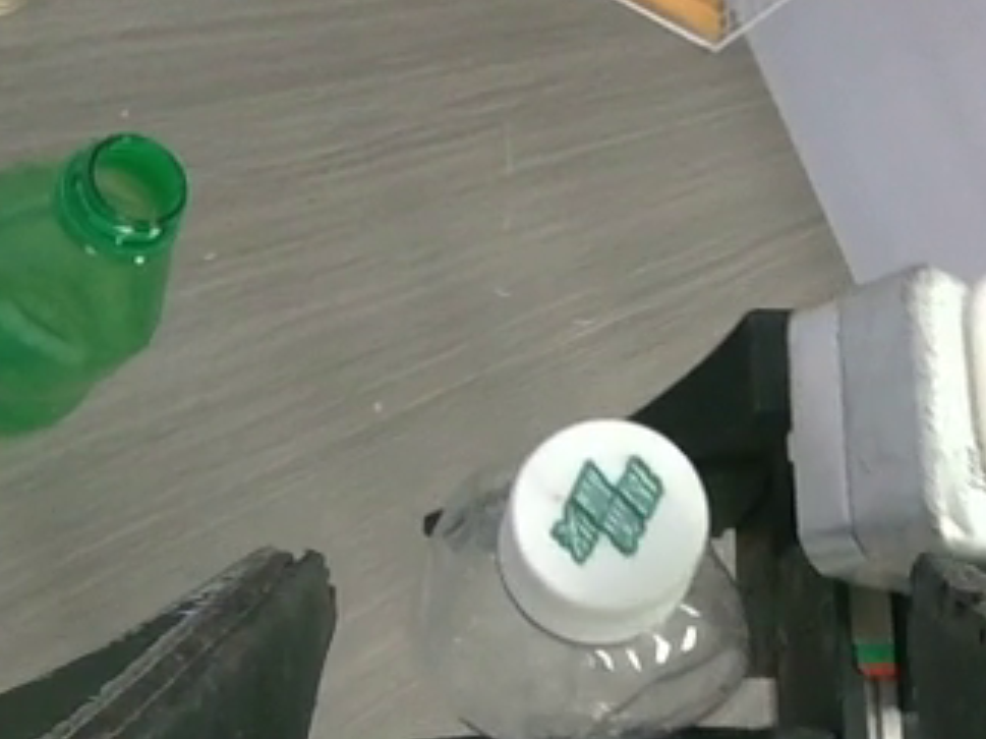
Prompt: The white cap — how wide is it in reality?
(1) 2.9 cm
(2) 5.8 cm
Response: (1)

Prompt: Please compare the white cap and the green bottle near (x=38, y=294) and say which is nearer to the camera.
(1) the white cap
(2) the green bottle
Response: (1)

